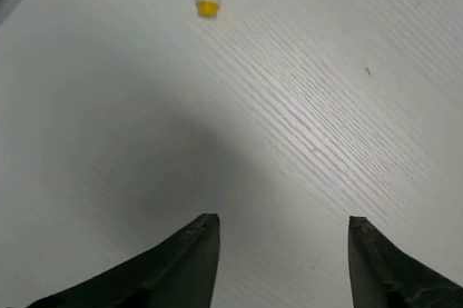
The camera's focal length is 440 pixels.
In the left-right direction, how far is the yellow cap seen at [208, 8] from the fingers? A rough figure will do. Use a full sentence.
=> With respect to the gripper tips, the lateral displacement of the yellow cap seen at [208, 8] is 5 centimeters to the left.
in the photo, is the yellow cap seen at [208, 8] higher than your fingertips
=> Yes.
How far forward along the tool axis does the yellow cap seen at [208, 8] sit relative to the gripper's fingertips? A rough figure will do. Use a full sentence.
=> The approach depth from the fingertips to the yellow cap seen at [208, 8] is about 15 centimeters.
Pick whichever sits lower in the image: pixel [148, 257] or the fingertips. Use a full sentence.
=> In the image, pixel [148, 257] appears lower than the fingertips.
